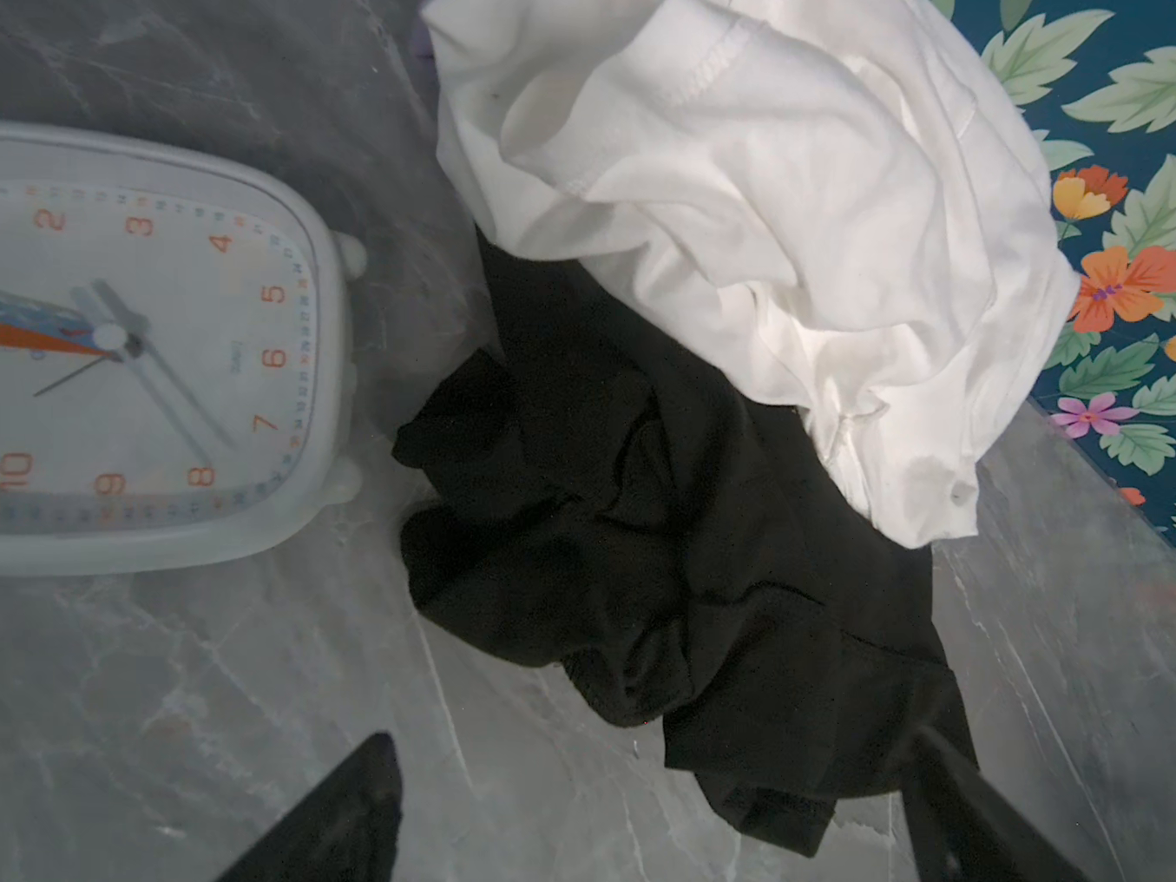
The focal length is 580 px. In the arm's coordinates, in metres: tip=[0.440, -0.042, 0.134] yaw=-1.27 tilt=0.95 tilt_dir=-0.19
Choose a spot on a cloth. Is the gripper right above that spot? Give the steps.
Cloth: at (625, 538)
Where the gripper would land: (450, 713)
Gap right in the image ≈ 0.044 m
Gap up in the image ≈ 0.051 m
Image right, in the arm's axes = (cos(yaw), sin(yaw)) = (cos(-1.27), sin(-1.27)) = (0.296, -0.955)
Image up, in the arm's axes = (-sin(yaw), cos(yaw)) = (0.955, 0.296)
Move = gap right × image right + gap up × image up = 0.044 × (0.296, -0.955) + 0.051 × (0.955, 0.296) = (0.062, -0.027) m
Goal = tip + move = (0.440, -0.042) + (0.062, -0.027) = (0.502, -0.069) m
Distance to move = √(0.062² + (-0.027)²) = 0.068 m
Lined up (within 0.02 m)? 0.068 ≥ 0.02, so no
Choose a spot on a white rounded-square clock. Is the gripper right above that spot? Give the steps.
White rounded-square clock: at (102, 338)
Where the gripper would land: (450, 713)
Gap right in the image ≈ -0.098 m
Gap up in the image ≈ 0.081 m
Image right, in the arm's axes = (cos(yaw), sin(yaw)) = (cos(-1.27), sin(-1.27)) = (0.296, -0.955)
Image up, in the arm's axes = (-sin(yaw), cos(yaw)) = (0.955, 0.296)
Move = gap right × image right + gap up × image up = -0.098 × (0.296, -0.955) + 0.081 × (0.955, 0.296) = (0.048, 0.118) m
Goal = tip + move = (0.440, -0.042) + (0.048, 0.118) = (0.488, 0.076) m
Distance to move = √(0.048² + 0.118²) = 0.127 m
Lined up (within 0.02 m)? 0.127 ≥ 0.02, so no
